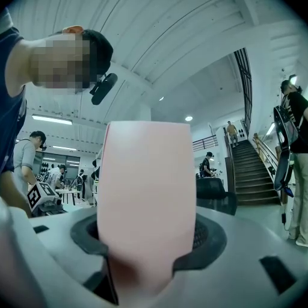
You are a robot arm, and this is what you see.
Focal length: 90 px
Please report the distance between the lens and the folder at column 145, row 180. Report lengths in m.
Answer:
0.07 m
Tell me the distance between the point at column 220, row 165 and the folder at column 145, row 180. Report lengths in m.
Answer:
6.81 m
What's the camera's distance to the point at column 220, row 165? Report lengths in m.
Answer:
5.26 m
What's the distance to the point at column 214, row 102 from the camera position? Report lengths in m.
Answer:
5.12 m
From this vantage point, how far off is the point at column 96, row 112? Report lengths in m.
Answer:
2.05 m
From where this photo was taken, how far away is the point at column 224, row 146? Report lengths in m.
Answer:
2.49 m
